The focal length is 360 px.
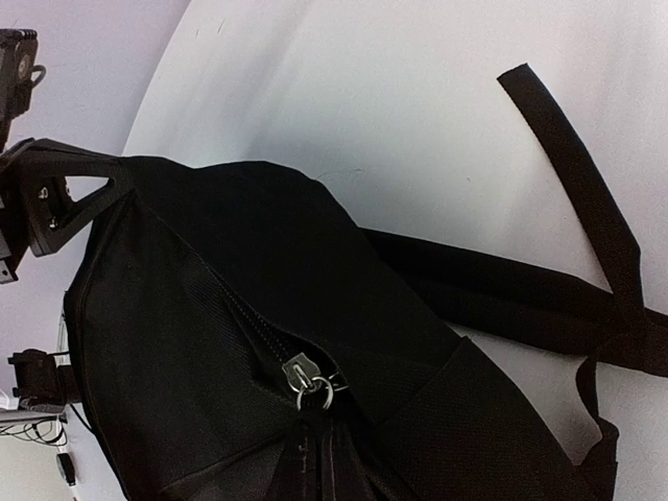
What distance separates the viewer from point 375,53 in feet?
0.87

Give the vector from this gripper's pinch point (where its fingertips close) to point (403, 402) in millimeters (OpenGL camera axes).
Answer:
(24, -1, -21)

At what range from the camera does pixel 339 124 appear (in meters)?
0.28

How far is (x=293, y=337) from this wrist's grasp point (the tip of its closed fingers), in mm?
53

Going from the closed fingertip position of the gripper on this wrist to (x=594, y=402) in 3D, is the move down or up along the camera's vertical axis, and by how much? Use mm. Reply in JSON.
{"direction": "down", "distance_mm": 35}

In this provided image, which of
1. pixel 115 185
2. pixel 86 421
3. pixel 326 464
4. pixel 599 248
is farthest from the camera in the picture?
pixel 86 421

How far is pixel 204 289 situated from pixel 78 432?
685mm

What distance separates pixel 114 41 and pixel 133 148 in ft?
0.61

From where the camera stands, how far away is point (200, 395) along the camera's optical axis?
18.6 centimetres

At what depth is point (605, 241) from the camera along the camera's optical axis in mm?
163

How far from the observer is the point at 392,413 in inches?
4.42

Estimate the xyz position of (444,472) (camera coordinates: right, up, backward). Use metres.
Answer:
(0.038, -0.072, -0.098)

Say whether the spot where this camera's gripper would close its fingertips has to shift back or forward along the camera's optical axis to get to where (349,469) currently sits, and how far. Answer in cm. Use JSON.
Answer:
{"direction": "back", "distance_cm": 2.8}

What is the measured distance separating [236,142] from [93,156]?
0.17 m

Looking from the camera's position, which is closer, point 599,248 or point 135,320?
point 599,248

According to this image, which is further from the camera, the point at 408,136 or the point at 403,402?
the point at 408,136

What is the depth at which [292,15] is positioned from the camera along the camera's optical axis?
1.071ft

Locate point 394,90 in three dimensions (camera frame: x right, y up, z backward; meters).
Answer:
(0.051, 0.123, -0.252)

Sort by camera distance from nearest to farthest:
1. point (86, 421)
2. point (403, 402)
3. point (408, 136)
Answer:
point (403, 402) < point (408, 136) < point (86, 421)

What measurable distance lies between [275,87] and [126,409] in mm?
314

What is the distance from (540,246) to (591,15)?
175 mm

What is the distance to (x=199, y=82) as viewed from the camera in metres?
0.41

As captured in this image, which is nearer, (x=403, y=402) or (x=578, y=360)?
(x=403, y=402)

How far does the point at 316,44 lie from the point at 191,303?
260mm

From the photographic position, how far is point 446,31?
230 millimetres

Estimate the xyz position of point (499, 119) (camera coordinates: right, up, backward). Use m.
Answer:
(0.113, 0.086, -0.206)

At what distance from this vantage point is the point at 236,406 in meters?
0.17
